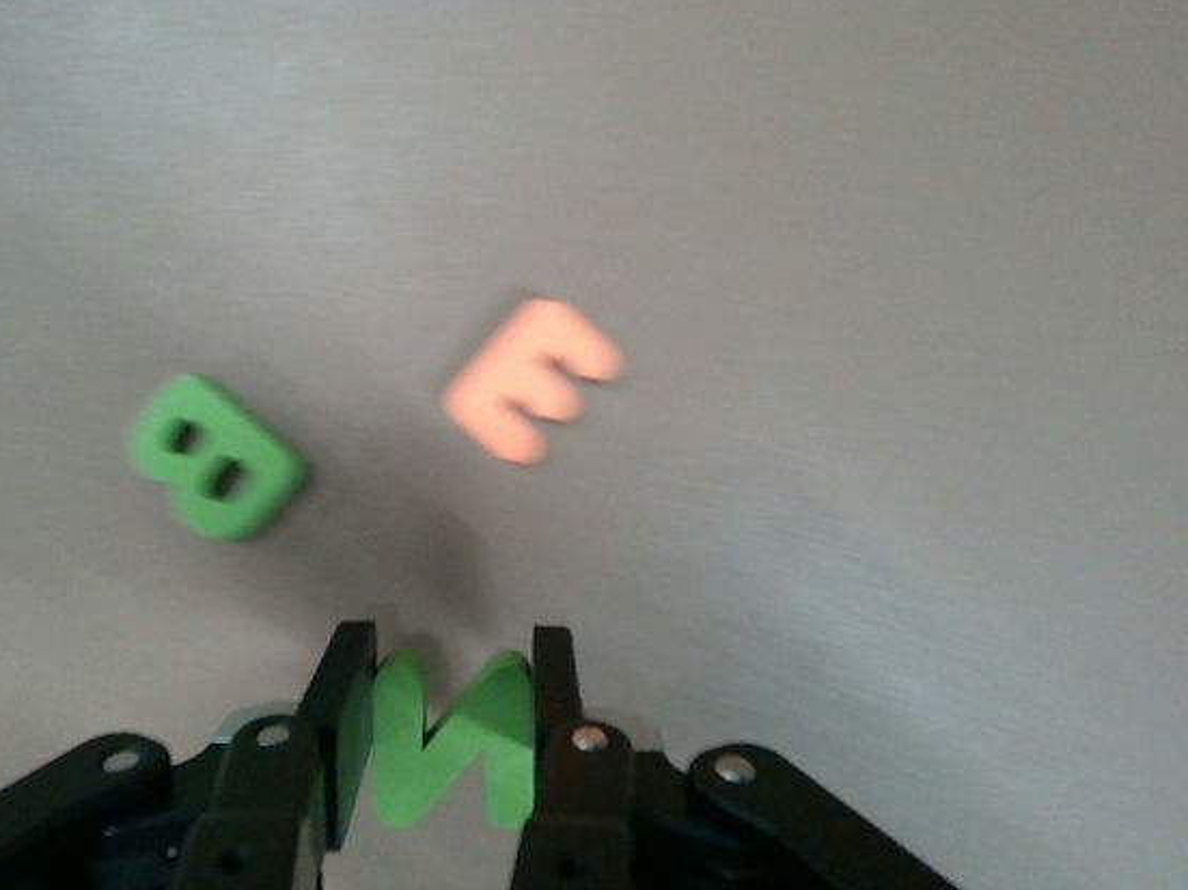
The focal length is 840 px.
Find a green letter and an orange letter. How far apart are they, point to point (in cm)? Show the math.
Green letter: pixel (447, 757), depth ≈ 15.0 cm
Orange letter: pixel (533, 382), depth ≈ 17.3 cm
Gap across the image ≈ 7.0 cm
Depth gap = 17.3 - 15.0 = 2.3 cm
Distance = √(gap across the image² + depth gap²) = √(7.0² + 2.3²) = 7.4 cm
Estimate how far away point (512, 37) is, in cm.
17.6
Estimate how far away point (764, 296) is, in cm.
18.4
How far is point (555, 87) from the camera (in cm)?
17.7
